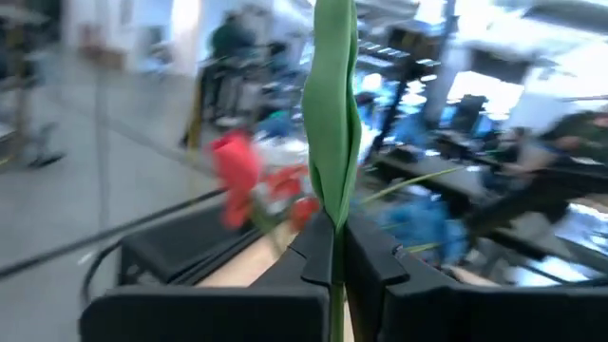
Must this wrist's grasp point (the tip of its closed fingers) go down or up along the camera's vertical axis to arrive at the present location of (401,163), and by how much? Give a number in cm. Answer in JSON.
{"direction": "up", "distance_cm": 6.5}

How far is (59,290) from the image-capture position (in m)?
1.548

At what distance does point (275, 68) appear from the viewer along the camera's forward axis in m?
4.272

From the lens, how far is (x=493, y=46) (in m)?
3.740

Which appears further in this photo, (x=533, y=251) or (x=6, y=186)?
(x=6, y=186)

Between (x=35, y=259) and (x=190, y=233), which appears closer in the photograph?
(x=190, y=233)

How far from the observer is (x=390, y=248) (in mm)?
74

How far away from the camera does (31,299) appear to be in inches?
57.33

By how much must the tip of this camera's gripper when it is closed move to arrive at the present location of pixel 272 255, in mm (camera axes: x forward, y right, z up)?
(545, -83, -152)

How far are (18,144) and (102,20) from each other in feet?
9.379

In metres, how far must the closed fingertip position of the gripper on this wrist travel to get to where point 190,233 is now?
1.086

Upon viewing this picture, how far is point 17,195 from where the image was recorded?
210.6cm

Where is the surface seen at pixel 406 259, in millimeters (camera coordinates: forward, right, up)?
(68, 22, -19)

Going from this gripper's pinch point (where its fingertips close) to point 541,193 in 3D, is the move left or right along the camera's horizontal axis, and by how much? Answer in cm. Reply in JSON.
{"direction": "right", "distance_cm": 38.9}

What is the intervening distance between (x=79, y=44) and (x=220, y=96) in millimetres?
2456

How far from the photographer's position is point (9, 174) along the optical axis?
90.14 inches

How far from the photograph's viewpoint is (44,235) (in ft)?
6.041

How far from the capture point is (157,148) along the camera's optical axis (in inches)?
139.81

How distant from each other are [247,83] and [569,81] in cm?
402.2

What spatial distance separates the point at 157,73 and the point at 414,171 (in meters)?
4.730

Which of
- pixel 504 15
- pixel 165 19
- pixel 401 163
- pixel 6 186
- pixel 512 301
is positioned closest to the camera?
pixel 512 301

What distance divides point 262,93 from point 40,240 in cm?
305.2

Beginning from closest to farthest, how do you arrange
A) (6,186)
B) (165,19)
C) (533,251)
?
(533,251) → (6,186) → (165,19)

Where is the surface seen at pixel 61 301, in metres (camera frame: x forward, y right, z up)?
(1.492, -1.203, -0.623)

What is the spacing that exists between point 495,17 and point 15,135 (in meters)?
5.083

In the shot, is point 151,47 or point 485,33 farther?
point 151,47

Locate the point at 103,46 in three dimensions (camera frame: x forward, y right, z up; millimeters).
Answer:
(4612, -3082, 1948)
